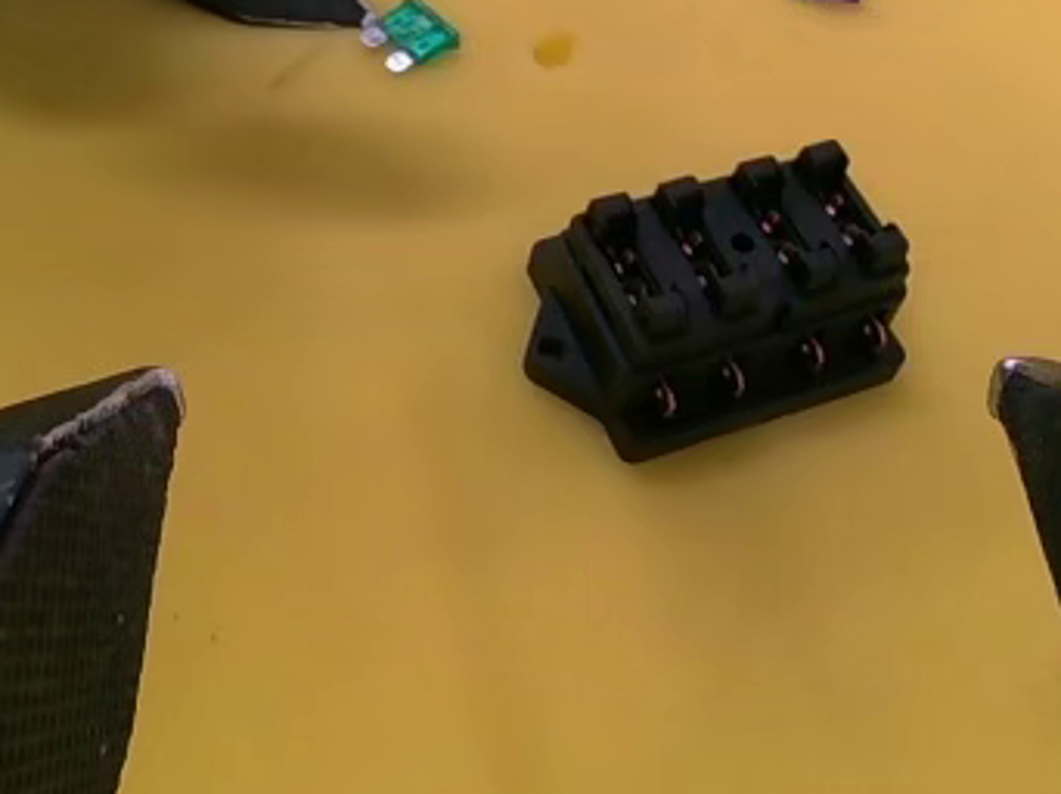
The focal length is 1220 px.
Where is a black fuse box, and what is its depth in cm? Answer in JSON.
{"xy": [721, 305], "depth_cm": 22.2}
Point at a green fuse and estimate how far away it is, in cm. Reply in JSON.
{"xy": [417, 32], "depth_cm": 28.9}
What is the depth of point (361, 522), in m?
0.217
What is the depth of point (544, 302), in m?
0.242
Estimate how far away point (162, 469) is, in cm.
9.9
